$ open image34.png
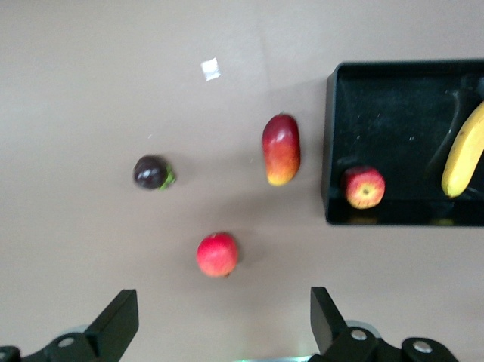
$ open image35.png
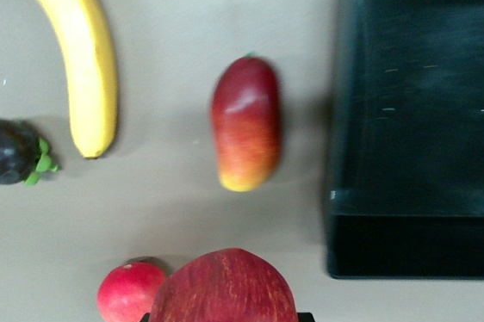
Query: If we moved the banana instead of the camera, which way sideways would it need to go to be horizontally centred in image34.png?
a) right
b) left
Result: b
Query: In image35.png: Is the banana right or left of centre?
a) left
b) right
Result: a
